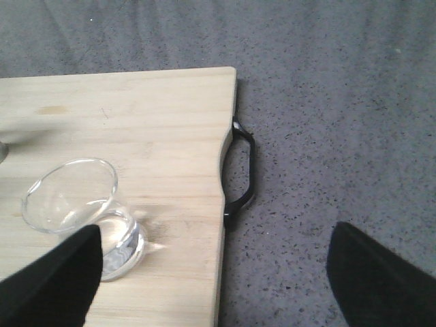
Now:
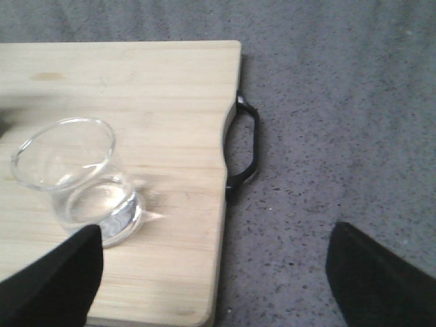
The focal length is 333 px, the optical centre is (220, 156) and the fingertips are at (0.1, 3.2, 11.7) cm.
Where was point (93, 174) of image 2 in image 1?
[98, 214]
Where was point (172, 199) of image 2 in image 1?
[172, 229]
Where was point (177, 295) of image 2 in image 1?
[179, 324]
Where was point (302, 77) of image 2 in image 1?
[295, 99]
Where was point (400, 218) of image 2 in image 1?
[392, 237]
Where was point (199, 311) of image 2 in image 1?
out of view
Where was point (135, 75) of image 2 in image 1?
[136, 106]
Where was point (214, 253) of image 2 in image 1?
[214, 281]
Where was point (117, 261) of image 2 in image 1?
[121, 294]
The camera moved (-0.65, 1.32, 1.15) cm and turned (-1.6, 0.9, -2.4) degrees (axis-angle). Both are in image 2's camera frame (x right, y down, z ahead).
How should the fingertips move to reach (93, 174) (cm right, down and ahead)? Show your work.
Match in image 1: (98, 214)
Lens distortion: small
With the camera's turn undone = (98, 214) rotated by (1.6, -0.9, 2.4) degrees = (90, 200)
Disparity in y = 200 − 174 = 26 px
Pixels from centre = 200 − 156 = 44 px
Depth = (focal length × move down − pixels from centre × move ahead) / disparity = (333 × 1.32 − 44 × 1.15) / 26 = (439.56 − 50.6) / 26 = 388.96 / 26 = 15.0 cm
Right of the camera = (x − centre x) × depth / focal length = (93 − 220) × 15.0 / 333 = -5.7 cm
Down from the camera = (y − centre y) × depth / focal length = (174 − 156) × 15.0 / 333 = 0.8 cm
Offset = (right, down, depth) − fingertips = (-5.7, 0.8, 15.0) − (0.1, 3.2, 11.7) = (-5.8, -2.4, 3.3) cm
Between the fingers? no
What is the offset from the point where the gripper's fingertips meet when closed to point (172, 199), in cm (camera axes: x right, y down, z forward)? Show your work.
Match in image 1: (172, 229)
Lens distortion: small
With the camera's turn undone = (172, 229) rotated by (1.6, -0.9, 2.4) degrees = (164, 217)
Disparity in y = 217 − 199 = 18 px
Pixels from centre = 217 − 156 = 61 px
Depth = (focal length × move down − pixels from centre × move ahead) / disparity = (333 × 1.32 − 61 × 1.15) / 18 = (439.56 − 70.15) / 18 = 369.41 / 18 = 20.5 cm
Right of the camera = (x − centre x) × depth / focal length = (172 − 220) × 20.5 / 333 = -3.0 cm
Down from the camera = (y − centre y) × depth / focal length = (199 − 156) × 20.5 / 333 = 2.6 cm
Offset = (right, down, depth) − fingertips = (-3.0, 2.6, 20.5) − (0.1, 3.2, 11.7) = (-3.1, -0.6, 8.8) cm
Between the fingers? no
